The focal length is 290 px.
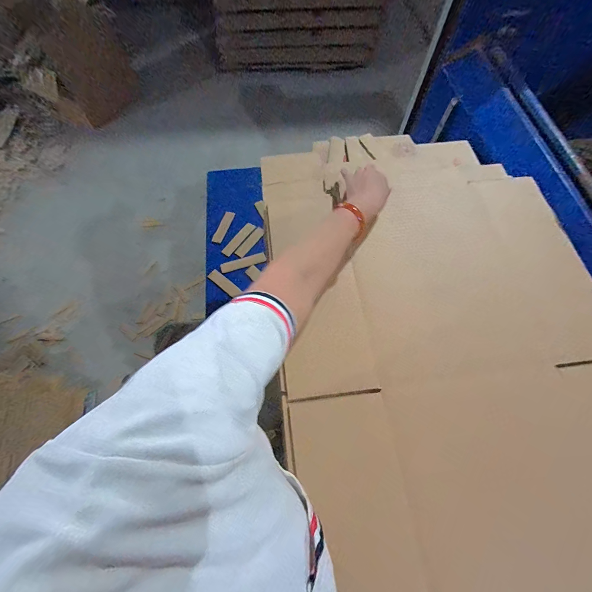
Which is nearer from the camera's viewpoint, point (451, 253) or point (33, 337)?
point (451, 253)

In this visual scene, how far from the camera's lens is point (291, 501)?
250 millimetres

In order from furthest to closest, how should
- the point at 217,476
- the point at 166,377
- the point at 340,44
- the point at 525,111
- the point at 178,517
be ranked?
the point at 340,44 → the point at 525,111 → the point at 166,377 → the point at 217,476 → the point at 178,517

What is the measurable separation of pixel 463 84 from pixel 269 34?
72.18 inches

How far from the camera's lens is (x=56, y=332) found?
5.557 ft

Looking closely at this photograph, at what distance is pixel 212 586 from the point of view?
0.162m

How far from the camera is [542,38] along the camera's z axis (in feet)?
2.440

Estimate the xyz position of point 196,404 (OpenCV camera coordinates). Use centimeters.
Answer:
(-6.5, 7.0, 18.7)

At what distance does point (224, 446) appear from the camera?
0.184 m

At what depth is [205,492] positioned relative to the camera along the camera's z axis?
0.557ft

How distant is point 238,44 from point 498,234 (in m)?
2.314

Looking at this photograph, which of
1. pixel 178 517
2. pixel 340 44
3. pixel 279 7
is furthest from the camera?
pixel 340 44

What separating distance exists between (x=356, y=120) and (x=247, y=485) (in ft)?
9.151

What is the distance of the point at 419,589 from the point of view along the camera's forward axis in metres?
0.338

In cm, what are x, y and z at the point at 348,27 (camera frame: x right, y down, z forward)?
(37.1, -187.7, 202.6)

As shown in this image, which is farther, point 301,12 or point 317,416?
point 301,12

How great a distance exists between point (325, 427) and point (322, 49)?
258.9 centimetres

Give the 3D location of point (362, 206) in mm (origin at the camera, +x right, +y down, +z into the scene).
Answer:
(111, -148, 480)

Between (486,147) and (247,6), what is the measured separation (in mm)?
1968

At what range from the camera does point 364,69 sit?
87.41 inches

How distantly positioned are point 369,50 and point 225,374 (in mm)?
2755

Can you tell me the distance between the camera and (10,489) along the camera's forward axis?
0.154 m

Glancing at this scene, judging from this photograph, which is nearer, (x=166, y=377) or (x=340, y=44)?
(x=166, y=377)
